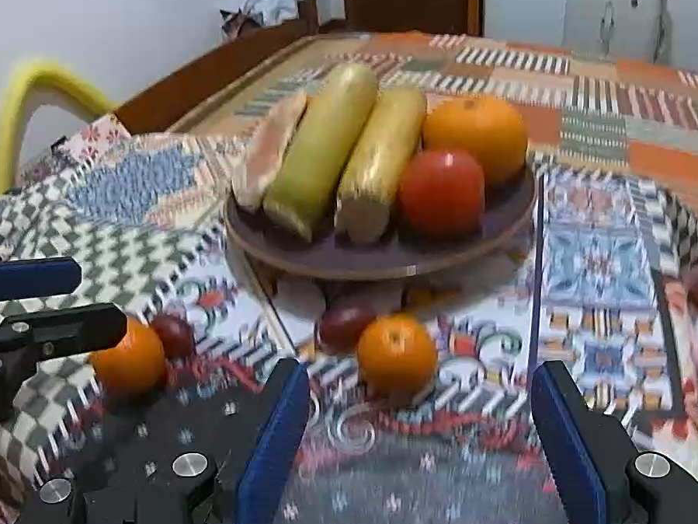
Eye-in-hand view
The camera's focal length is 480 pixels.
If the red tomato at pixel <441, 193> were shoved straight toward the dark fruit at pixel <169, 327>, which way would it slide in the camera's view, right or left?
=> left
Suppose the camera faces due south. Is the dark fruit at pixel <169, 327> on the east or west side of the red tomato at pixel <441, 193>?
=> east
